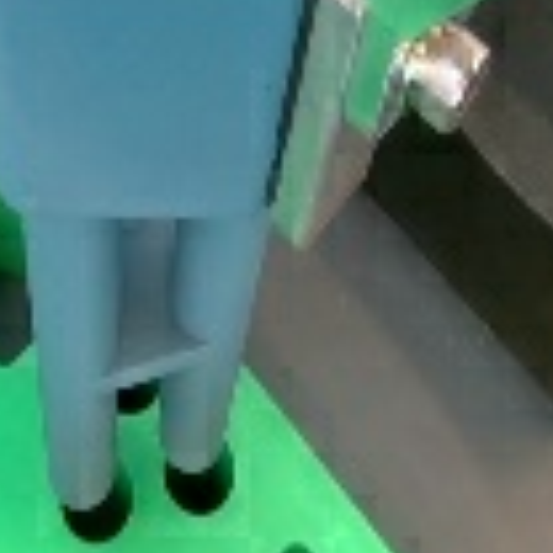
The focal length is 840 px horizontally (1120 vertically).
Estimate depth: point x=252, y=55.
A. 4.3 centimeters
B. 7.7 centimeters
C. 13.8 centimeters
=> C
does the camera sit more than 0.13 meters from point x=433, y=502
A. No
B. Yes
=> B
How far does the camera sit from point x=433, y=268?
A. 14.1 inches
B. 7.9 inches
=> A
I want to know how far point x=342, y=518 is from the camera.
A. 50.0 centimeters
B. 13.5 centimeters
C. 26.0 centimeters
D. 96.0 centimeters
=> C
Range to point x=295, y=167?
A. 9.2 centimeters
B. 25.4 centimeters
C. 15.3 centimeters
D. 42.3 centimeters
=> C
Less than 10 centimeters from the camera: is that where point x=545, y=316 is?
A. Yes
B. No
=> B
